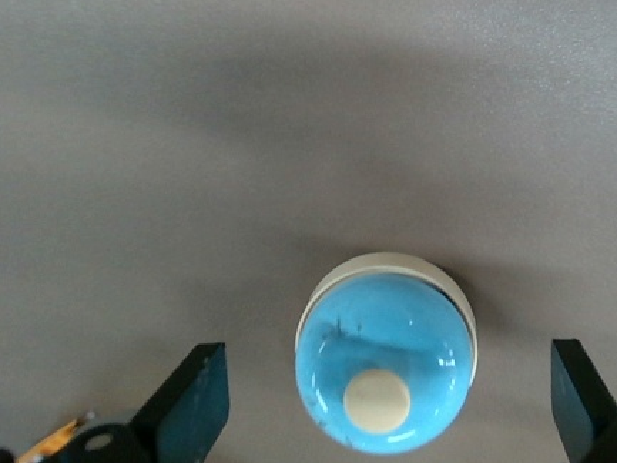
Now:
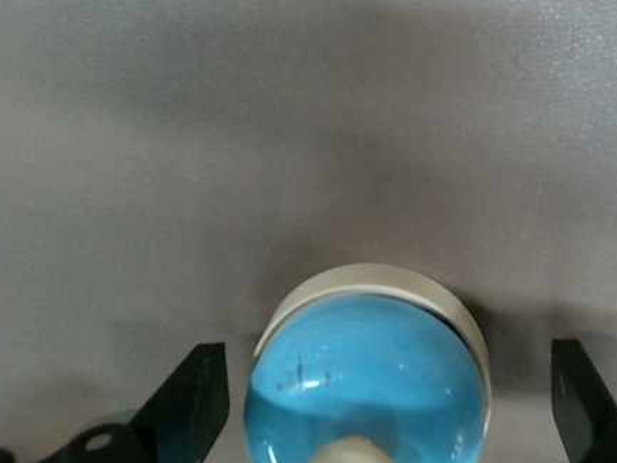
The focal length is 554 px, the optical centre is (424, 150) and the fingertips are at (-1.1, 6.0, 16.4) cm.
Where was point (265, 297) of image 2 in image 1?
[300, 265]
